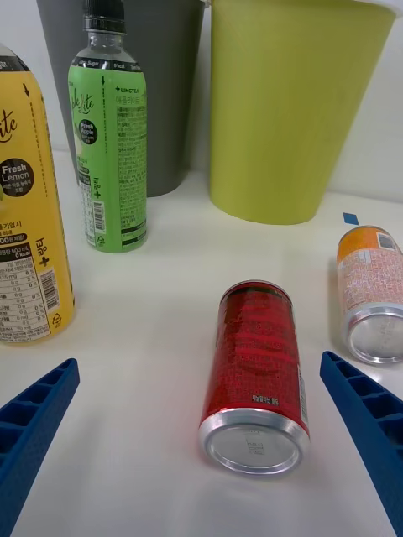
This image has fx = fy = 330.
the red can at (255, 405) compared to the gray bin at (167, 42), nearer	red can
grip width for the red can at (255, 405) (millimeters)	46
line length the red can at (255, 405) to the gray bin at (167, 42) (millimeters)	379
